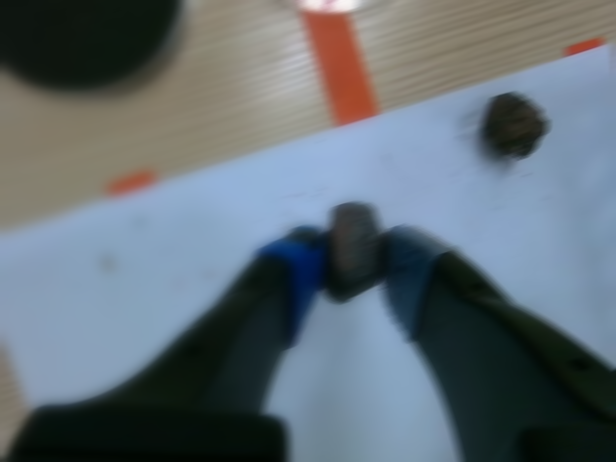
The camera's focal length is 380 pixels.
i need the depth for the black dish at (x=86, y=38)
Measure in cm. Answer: 14.8
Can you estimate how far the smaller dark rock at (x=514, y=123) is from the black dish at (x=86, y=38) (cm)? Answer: 17.7
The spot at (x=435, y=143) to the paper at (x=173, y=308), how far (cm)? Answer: 13.7
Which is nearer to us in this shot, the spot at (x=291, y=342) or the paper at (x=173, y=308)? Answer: spot at (x=291, y=342)
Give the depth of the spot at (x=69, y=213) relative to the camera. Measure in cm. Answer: 15.5
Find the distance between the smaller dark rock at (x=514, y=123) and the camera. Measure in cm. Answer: 15.8
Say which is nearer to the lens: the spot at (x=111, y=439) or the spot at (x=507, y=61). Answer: spot at (x=111, y=439)
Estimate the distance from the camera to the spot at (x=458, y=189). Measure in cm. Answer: 17.4
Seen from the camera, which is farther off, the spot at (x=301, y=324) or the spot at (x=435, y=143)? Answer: spot at (x=435, y=143)
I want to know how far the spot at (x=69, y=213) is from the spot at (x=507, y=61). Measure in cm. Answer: 20.5
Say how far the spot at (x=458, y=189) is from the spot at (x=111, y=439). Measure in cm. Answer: 16.4
